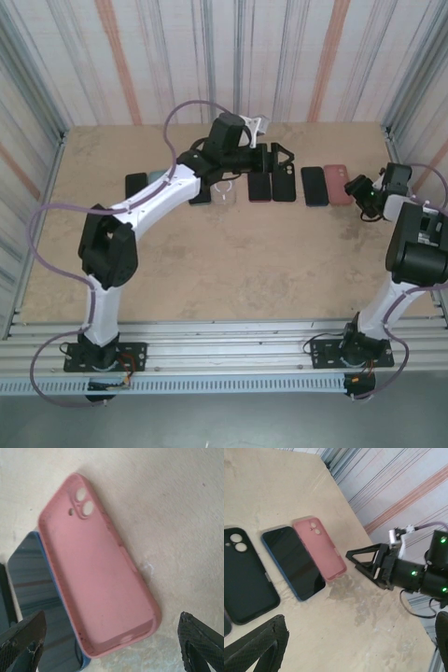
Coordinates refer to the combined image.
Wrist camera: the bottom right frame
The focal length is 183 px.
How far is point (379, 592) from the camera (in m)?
0.493
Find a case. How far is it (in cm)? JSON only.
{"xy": [319, 547], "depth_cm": 41.8}
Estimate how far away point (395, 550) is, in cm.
35.6
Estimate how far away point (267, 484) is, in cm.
39.2
